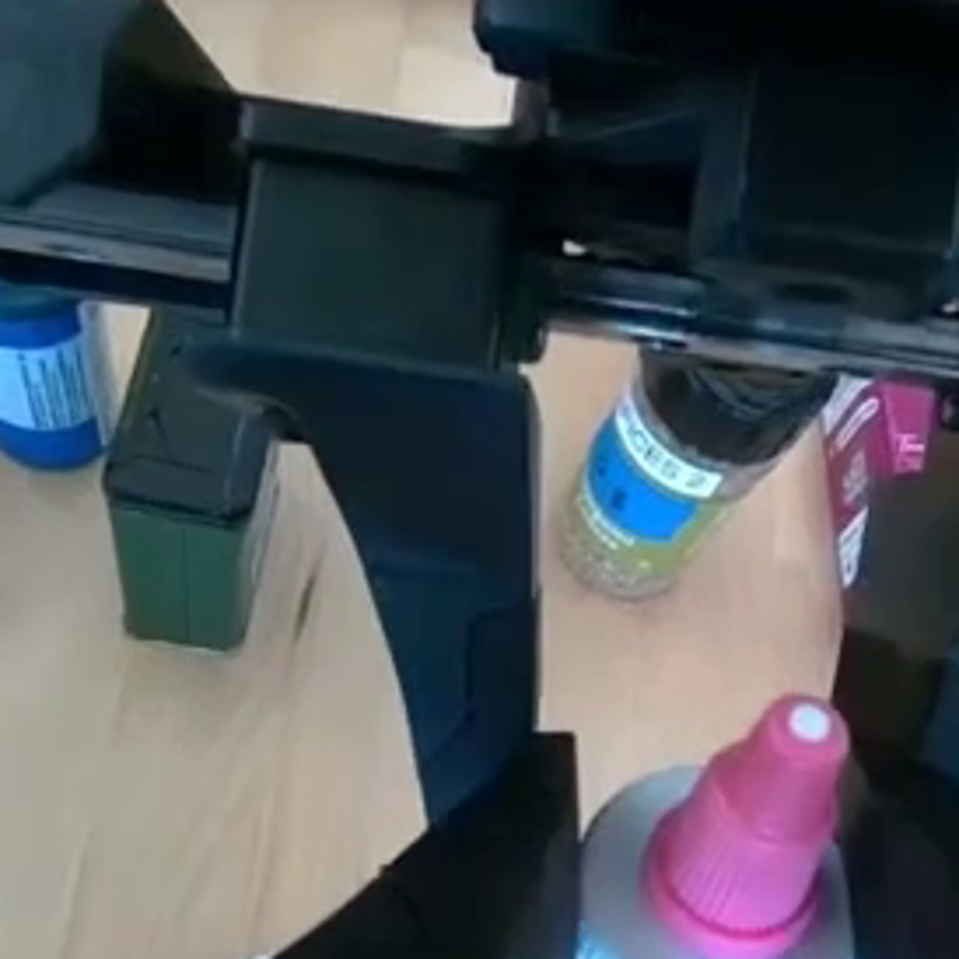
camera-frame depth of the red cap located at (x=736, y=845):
9 centimeters
